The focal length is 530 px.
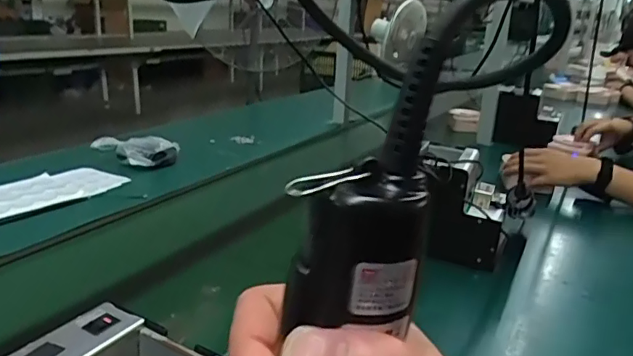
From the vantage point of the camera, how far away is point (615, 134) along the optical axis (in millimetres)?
1333

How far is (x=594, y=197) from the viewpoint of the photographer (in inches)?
41.74

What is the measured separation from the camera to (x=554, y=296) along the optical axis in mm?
726

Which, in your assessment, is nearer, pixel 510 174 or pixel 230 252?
pixel 230 252

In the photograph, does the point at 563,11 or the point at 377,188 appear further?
the point at 563,11

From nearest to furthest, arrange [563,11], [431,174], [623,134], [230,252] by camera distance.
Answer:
[563,11]
[431,174]
[230,252]
[623,134]

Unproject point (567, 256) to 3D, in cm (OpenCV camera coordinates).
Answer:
(39.8, 12.5, 84.3)

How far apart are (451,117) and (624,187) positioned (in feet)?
2.353

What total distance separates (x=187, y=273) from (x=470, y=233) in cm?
40.9

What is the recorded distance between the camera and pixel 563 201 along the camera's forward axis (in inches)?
42.06

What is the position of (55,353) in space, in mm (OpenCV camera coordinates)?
(-158, 106, 322)

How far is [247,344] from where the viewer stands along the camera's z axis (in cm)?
18.0

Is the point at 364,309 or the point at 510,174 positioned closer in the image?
the point at 364,309

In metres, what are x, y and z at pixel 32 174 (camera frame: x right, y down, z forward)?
(-0.553, -0.008, 1.033)

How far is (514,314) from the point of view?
669mm

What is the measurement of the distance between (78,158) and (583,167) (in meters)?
1.044

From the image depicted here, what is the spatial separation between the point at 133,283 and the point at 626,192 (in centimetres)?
90.2

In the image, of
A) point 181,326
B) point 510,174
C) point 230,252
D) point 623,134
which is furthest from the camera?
point 623,134

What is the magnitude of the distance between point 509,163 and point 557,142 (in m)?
0.268

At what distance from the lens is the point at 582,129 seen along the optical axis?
1295 millimetres

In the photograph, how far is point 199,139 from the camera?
1291 mm

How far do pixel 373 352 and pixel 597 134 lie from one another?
1.349 metres

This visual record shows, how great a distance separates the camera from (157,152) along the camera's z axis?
115.3 cm
